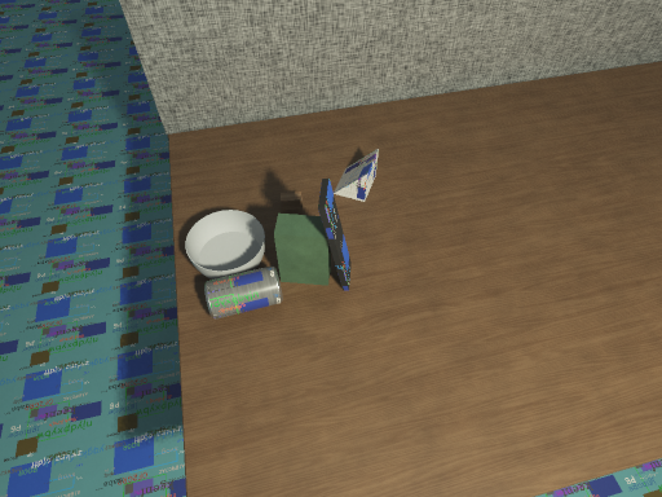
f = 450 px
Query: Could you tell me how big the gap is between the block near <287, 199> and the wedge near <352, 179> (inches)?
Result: 2.7 inches
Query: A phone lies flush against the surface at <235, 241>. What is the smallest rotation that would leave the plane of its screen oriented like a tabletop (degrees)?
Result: 0 degrees
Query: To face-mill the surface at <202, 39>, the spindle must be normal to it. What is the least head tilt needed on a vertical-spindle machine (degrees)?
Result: 90 degrees
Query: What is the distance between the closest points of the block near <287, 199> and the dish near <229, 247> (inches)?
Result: 3.1 inches
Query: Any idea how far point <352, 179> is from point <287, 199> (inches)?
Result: 5.5 inches
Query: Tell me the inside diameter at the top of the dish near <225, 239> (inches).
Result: 5.5 inches
